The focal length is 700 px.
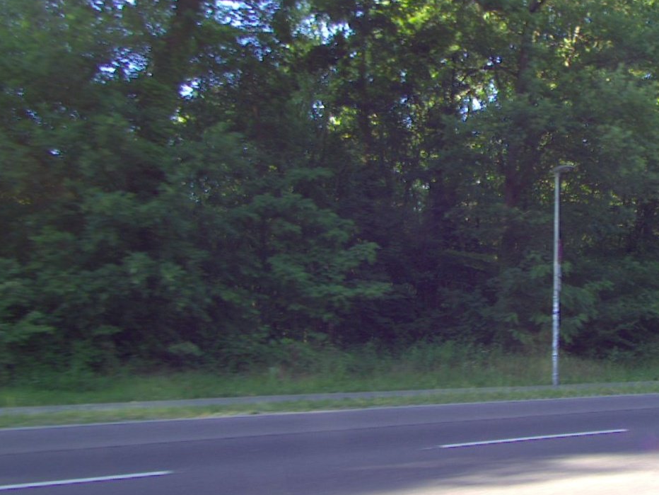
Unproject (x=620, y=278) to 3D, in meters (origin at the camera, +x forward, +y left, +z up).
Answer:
(22.78, -9.82, -0.97)

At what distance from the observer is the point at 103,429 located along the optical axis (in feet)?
26.9

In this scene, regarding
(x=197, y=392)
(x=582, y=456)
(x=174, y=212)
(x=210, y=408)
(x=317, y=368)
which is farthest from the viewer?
(x=317, y=368)

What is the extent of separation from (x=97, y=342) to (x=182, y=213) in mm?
4234

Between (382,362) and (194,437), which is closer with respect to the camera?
(194,437)

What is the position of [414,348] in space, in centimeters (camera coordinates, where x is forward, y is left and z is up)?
(1765, -220, -247)

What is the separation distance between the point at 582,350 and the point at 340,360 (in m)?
8.65

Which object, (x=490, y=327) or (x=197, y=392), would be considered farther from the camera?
(x=490, y=327)

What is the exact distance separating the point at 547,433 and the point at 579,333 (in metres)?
14.5

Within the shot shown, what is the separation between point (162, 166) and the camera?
15.4m

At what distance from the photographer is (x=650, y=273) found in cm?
2258

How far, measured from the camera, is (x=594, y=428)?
838 centimetres

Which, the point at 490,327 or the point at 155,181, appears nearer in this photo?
the point at 155,181

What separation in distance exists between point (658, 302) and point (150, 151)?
15.7 meters

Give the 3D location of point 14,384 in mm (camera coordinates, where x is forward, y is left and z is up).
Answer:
(12937, 5658, -2408)

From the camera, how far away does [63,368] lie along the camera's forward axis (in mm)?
14194

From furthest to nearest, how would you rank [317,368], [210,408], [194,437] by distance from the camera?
[317,368]
[210,408]
[194,437]

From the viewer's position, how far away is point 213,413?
9459 mm

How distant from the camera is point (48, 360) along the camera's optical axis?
14421 millimetres

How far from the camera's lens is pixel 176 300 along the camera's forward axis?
1445 cm

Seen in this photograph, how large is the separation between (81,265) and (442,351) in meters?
8.84

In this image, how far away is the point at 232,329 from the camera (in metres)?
17.0

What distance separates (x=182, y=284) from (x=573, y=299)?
10.9 m
